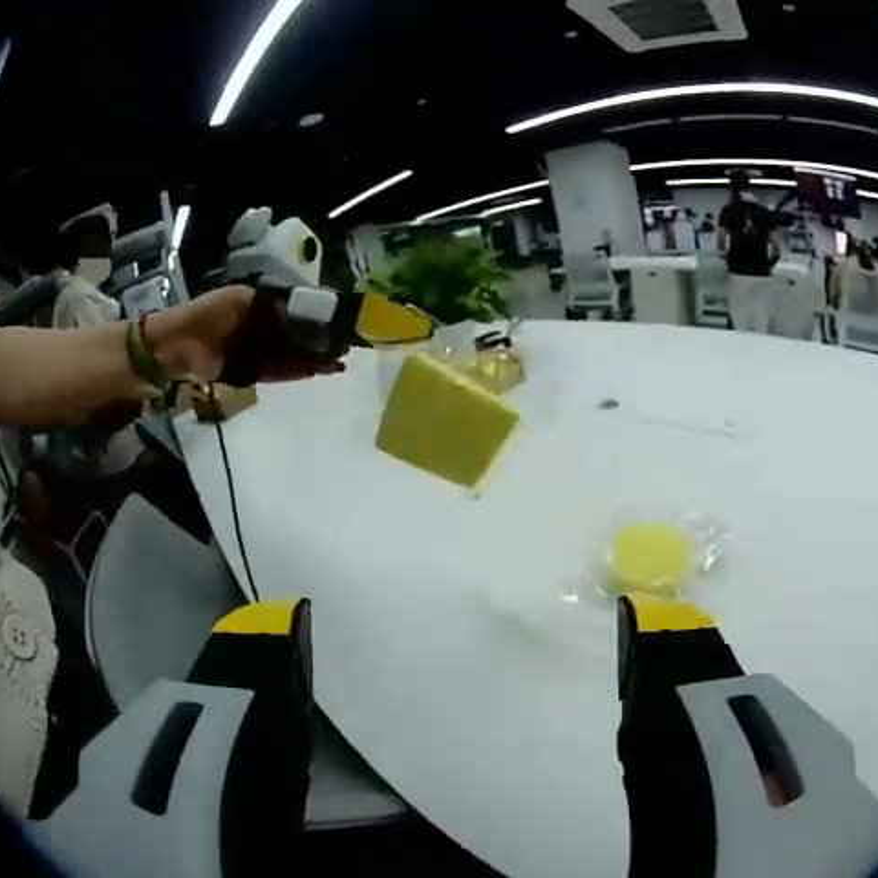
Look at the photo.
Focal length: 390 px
the yellow silicone block located at (443, 425) physical width: 0.08 metres
distance camera to the yellow silicone block located at (443, 425): 0.25 metres
